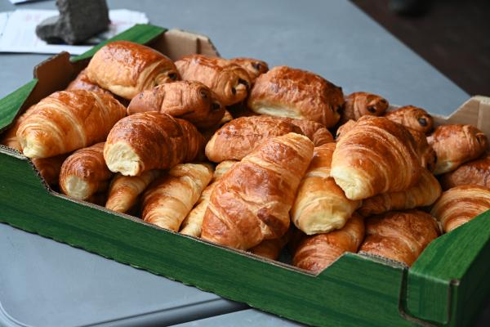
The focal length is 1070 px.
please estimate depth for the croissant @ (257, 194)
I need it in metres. I'd estimate 1.004 m.
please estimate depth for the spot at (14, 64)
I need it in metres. I'd estimate 1.459 m.
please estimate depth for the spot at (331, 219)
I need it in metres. I'd estimate 1.013 m.
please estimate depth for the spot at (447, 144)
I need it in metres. I'd estimate 1.137 m.
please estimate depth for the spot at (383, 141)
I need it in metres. I'd estimate 1.030 m.
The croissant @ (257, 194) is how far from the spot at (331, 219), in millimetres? About 75 mm apart.
